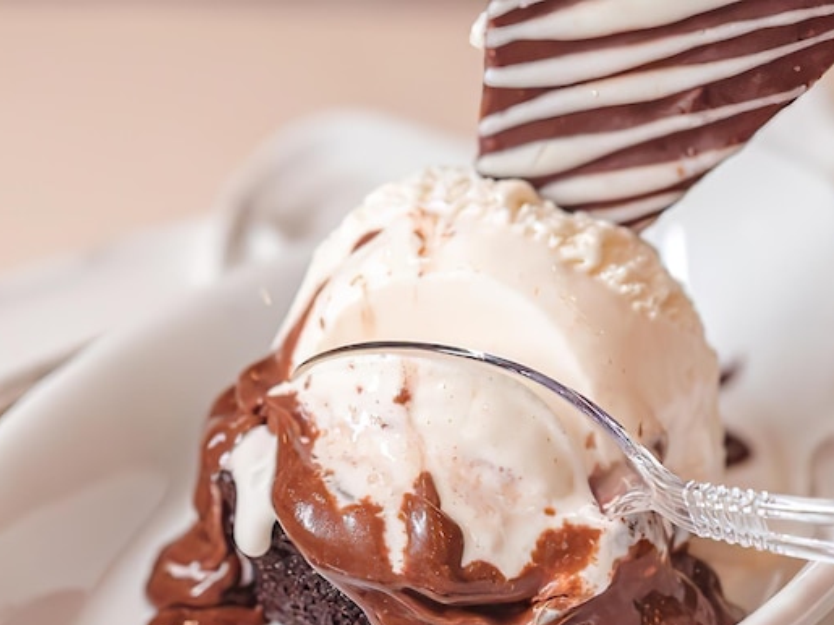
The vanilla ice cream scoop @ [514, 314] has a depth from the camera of 255 mm.
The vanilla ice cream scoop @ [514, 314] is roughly 57 mm across.
